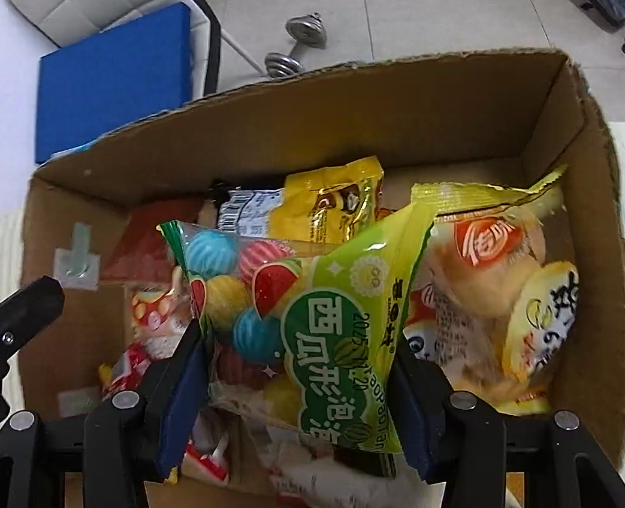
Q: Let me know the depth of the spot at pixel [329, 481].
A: 15.5 centimetres
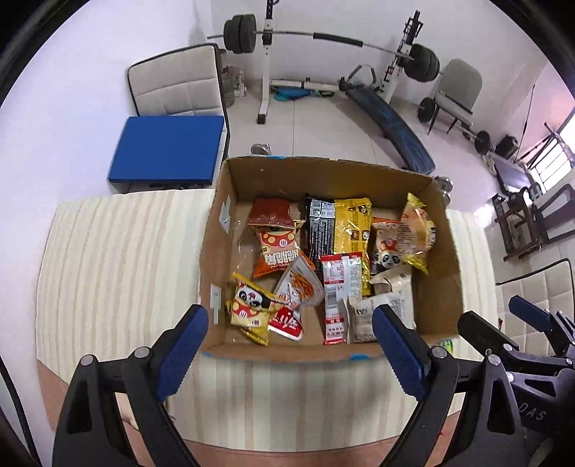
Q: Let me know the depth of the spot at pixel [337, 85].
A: 143.1 centimetres
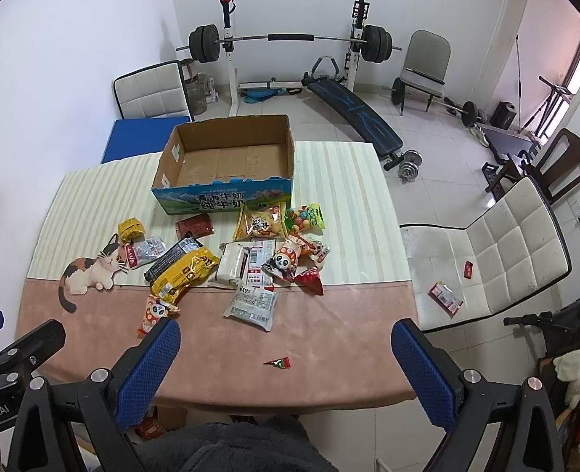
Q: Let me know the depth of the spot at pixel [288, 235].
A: 54.0 centimetres
